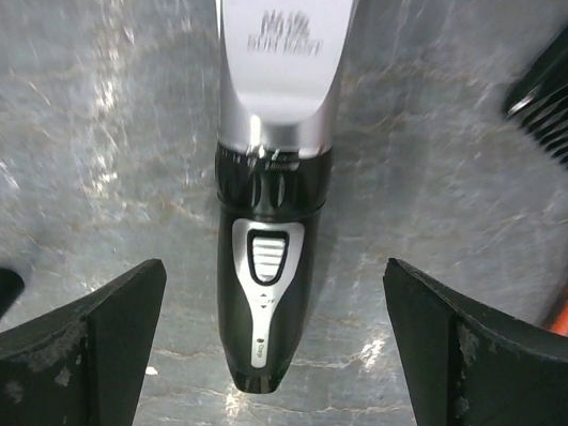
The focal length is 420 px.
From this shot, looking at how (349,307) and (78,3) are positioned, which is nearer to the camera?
(78,3)

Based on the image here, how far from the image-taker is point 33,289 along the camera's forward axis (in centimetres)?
19.9

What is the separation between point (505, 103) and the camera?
0.16 metres

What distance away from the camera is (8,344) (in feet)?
0.26

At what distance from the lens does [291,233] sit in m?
0.14

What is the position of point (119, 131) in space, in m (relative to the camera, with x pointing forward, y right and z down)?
(0.164, -0.065, -0.032)

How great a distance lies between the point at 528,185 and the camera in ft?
0.59

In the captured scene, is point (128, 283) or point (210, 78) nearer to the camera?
point (128, 283)

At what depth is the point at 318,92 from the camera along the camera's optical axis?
123mm

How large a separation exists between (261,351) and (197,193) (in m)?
0.07

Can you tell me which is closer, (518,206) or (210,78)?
(210,78)

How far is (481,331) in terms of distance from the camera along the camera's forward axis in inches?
3.29

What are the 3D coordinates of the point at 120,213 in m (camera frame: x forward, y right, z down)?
(0.181, -0.071, 0.000)

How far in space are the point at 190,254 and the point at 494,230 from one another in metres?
0.14

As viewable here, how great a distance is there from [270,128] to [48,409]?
0.09m

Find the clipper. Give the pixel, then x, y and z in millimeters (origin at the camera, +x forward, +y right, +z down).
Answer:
[273, 135], at (127, -3, -24)

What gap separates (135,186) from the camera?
0.17m

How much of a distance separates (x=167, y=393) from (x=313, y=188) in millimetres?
165
